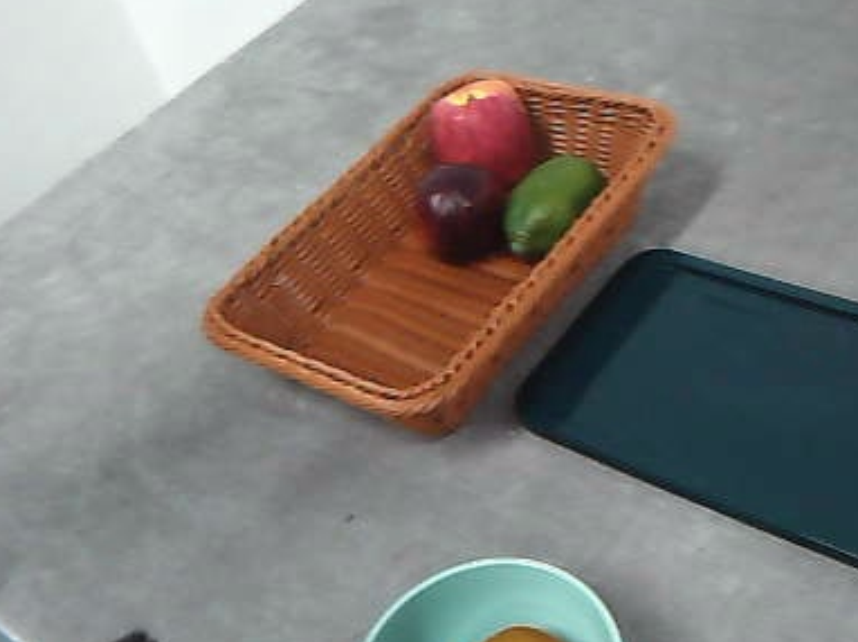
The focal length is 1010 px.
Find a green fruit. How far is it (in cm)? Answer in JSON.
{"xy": [555, 205], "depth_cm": 62.4}
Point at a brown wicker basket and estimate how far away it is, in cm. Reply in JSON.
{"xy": [358, 297], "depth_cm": 67.9}
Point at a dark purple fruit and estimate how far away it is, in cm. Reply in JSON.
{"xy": [461, 205], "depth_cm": 63.6}
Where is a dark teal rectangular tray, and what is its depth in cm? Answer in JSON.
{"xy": [793, 411], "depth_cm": 55.2}
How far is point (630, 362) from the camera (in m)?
0.600
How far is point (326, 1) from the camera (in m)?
0.999
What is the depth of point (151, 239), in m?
0.787
